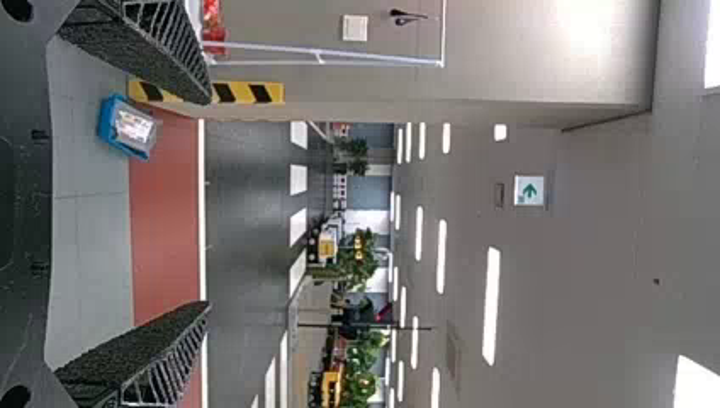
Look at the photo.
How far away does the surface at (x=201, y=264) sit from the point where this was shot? 2843 millimetres
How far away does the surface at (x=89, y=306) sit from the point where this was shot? 1640 millimetres
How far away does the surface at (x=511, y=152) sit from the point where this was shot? 3624 millimetres
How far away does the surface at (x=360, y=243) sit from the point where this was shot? 10257 millimetres
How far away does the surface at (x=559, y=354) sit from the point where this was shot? 2664 millimetres
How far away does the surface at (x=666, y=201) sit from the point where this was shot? 1767 millimetres
